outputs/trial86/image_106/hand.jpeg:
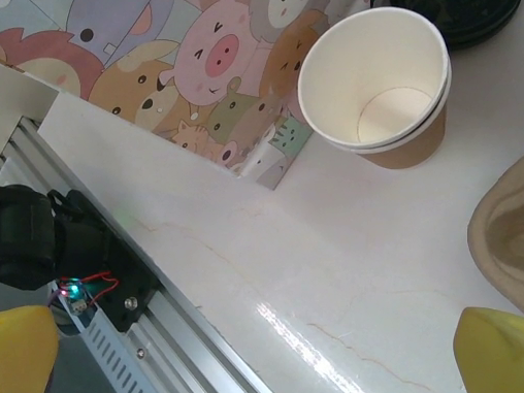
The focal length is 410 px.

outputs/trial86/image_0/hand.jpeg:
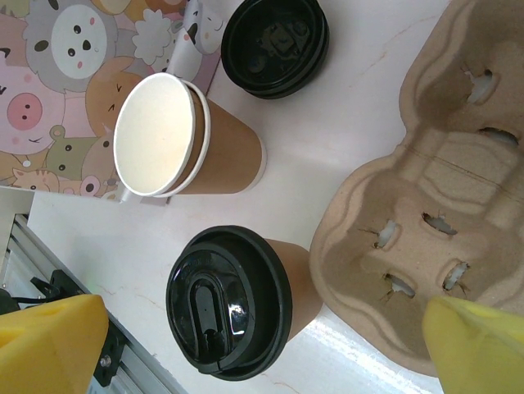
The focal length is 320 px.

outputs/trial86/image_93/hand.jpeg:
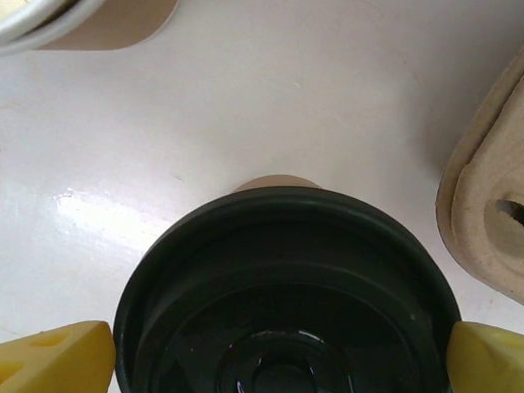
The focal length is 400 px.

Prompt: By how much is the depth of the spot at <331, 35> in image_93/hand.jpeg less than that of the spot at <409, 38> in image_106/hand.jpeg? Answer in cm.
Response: 7.9 cm.

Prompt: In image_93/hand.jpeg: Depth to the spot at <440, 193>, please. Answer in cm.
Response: 13.7 cm.

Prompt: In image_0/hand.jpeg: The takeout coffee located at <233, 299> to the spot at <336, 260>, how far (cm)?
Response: 7.5 cm.

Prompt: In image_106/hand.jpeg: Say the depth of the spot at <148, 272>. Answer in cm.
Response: 42.0 cm.

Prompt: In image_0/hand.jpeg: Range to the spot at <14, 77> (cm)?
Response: 20.3 cm.

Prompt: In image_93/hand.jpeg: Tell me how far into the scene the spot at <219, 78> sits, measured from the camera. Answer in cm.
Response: 17.6 cm.

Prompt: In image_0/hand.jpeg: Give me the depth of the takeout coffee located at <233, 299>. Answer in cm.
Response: 17.1 cm.

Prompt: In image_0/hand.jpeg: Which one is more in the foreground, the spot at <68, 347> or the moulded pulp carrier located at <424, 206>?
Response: The spot at <68, 347>.

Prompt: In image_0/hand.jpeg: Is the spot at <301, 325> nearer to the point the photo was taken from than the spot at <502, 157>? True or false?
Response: False.

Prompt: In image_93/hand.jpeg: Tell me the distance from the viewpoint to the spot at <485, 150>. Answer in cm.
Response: 12.2 cm.

